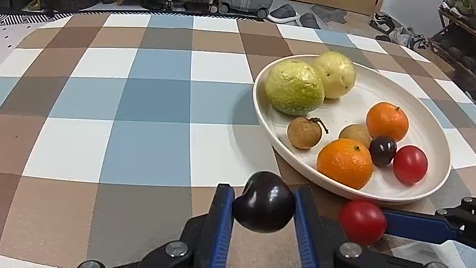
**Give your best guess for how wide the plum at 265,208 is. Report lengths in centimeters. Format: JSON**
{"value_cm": 2.3}

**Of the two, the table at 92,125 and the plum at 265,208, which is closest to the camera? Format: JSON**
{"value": "plum"}

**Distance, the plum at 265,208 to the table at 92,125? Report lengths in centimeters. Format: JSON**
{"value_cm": 19.4}

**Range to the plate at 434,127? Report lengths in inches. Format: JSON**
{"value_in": 11.2}

